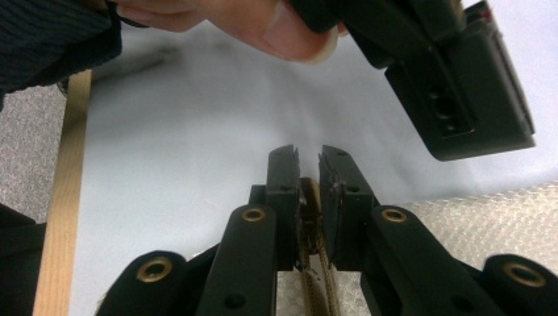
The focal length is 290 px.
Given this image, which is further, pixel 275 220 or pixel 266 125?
pixel 266 125

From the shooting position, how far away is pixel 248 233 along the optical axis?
2.50 inches

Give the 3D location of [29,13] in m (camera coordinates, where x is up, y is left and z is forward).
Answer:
(0.047, 0.082, 0.093)

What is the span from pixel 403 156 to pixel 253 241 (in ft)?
0.34

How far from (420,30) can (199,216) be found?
10.7cm

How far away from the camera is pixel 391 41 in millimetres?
68

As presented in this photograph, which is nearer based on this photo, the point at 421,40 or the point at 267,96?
the point at 421,40

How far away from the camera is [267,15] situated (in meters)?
0.07

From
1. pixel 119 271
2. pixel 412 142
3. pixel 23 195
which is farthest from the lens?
pixel 23 195

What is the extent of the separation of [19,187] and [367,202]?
3.265ft

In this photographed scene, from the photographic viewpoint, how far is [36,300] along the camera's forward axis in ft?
0.42

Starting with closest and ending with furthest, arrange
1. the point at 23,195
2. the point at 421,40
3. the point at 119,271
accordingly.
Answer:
the point at 421,40 < the point at 119,271 < the point at 23,195

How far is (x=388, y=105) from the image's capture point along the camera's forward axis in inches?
5.95

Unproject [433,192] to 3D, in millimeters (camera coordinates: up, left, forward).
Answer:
(-16, -71, 129)

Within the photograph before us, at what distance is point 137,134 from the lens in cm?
14.5

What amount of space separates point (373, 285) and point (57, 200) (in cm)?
15.9

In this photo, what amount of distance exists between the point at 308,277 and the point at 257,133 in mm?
77

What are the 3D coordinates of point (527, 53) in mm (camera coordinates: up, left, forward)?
(61, -146, 167)

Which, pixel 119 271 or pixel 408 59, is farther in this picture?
pixel 119 271

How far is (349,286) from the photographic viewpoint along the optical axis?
8.8 centimetres

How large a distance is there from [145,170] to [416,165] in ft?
0.42

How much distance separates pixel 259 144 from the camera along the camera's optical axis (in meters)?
0.14

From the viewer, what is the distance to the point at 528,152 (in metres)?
0.14
